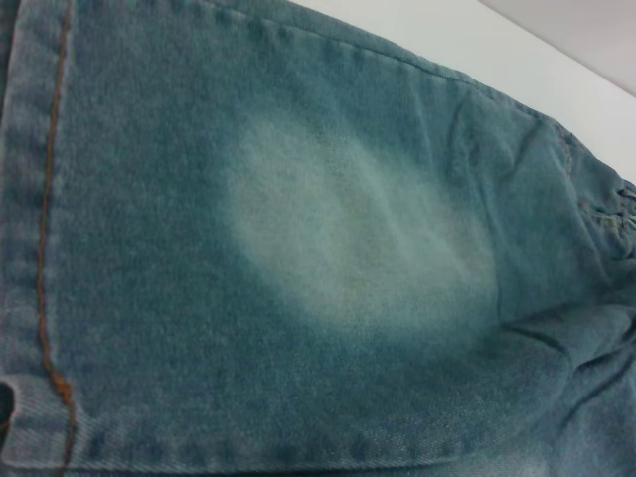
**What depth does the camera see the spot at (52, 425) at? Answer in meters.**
0.151 meters

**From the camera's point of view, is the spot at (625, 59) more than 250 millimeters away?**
yes

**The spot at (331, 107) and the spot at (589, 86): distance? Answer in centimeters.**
38.8 centimeters

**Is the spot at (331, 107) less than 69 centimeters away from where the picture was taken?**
yes

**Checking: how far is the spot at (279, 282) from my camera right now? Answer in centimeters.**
23.3 centimeters

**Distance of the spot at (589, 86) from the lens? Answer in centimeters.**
57.3 centimeters

